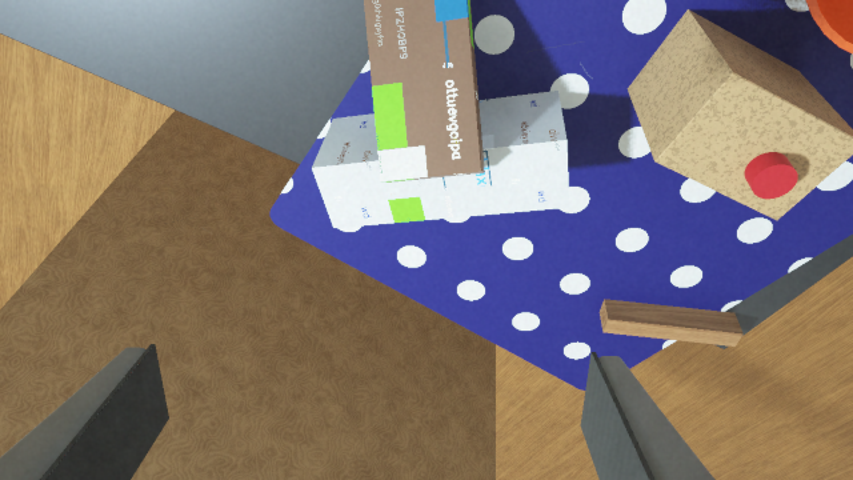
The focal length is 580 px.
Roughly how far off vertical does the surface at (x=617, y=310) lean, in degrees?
0 degrees

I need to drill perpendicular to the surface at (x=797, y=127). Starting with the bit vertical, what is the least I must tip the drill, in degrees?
0 degrees

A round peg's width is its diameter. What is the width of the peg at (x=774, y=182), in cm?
1.7 cm

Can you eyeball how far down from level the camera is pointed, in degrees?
49 degrees

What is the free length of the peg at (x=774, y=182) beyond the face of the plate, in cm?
1.0 cm

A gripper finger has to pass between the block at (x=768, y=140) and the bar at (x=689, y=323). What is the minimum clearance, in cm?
13.1 cm

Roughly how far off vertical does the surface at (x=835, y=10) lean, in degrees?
25 degrees

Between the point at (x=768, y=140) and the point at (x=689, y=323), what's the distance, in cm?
18.5 cm

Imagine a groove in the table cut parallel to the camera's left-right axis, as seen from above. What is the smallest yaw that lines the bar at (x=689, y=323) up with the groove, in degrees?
3 degrees

